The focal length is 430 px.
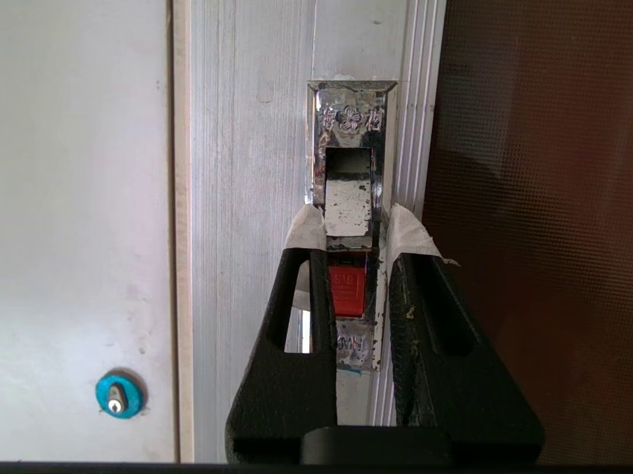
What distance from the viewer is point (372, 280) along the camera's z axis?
14.7 centimetres

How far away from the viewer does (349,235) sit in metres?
0.14

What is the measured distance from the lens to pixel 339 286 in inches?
5.61

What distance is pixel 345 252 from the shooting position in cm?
14.6
